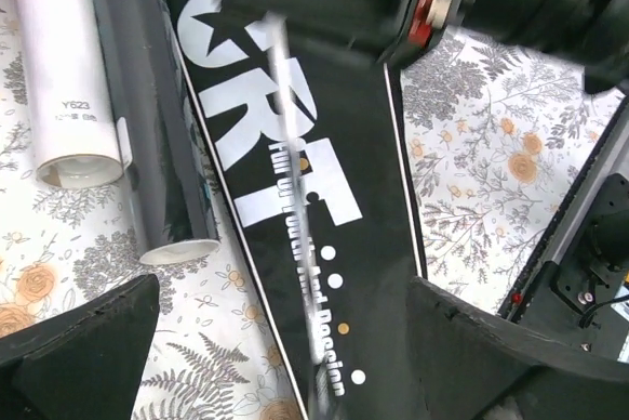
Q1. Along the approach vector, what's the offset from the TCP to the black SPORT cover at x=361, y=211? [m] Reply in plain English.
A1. The approach depth from the fingertips to the black SPORT cover at x=361, y=211 is about 0.170 meters.

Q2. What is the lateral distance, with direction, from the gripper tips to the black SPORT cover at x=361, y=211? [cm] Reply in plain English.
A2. The left-right offset of the black SPORT cover at x=361, y=211 with respect to the end effector is 6.7 centimeters right.

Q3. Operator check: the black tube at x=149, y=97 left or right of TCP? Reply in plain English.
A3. To center on the black tube at x=149, y=97, the arm must translate left.

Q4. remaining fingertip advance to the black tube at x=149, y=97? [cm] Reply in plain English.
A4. Looking down the gripper's axis, the fingertips are behind the black tube at x=149, y=97 by 23.4 centimeters.

